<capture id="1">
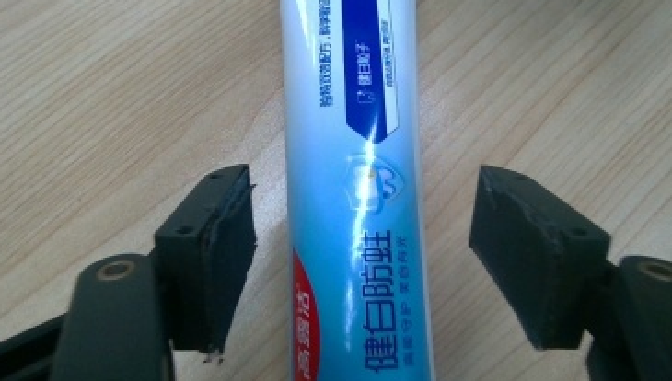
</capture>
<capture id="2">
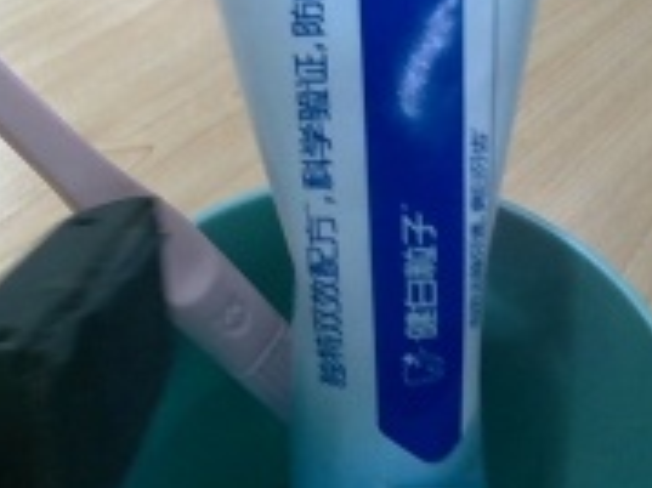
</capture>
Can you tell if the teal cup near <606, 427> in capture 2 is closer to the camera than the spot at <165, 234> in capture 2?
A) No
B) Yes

A)

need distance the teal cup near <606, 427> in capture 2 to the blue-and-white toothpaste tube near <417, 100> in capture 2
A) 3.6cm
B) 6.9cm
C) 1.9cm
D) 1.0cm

B)

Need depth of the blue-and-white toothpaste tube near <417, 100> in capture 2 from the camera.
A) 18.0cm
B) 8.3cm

B)

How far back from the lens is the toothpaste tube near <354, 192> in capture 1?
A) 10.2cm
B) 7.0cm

A)

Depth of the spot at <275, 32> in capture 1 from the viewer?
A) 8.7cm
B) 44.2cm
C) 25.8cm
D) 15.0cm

D)

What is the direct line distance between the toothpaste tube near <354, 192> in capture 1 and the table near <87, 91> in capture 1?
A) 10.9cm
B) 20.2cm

A)

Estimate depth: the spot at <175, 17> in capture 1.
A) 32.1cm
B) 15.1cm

B)

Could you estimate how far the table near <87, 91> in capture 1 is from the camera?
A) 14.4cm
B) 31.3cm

A)

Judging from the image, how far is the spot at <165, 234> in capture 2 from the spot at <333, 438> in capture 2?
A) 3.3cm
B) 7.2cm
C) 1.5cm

A)

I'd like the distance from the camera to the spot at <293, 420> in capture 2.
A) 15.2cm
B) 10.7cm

B)

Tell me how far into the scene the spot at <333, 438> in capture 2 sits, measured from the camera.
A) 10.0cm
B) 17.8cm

A)

